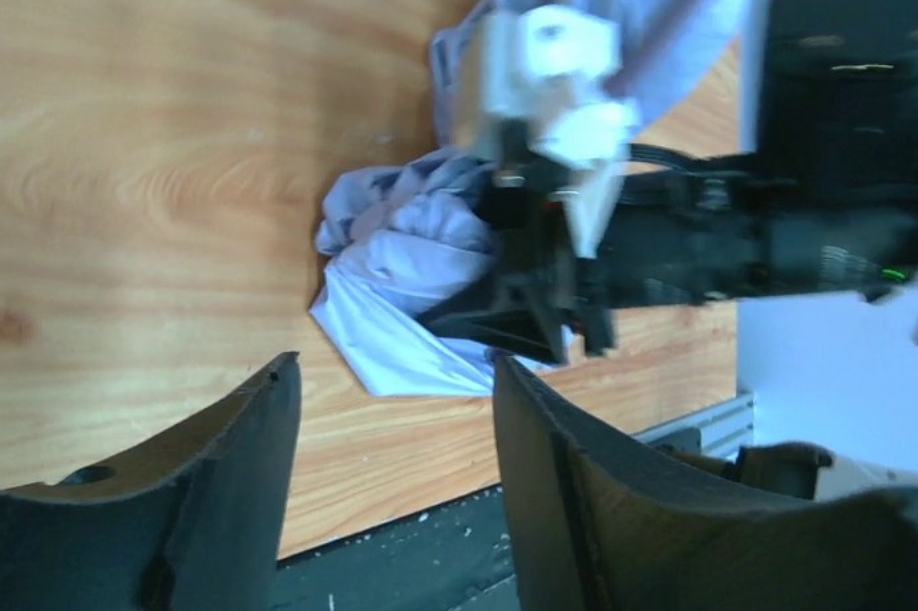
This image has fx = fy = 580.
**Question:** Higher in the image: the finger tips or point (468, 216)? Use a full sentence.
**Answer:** In the image, point (468, 216) appears higher than the finger tips.

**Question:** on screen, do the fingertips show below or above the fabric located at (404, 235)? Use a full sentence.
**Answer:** The fingertips appear below the fabric located at (404, 235) in the photo.

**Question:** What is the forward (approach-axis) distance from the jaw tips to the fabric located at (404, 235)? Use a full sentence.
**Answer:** Counting only the direction the gripper points, the fabric located at (404, 235) is ahead of the jaw tips by 9.5 centimeters.

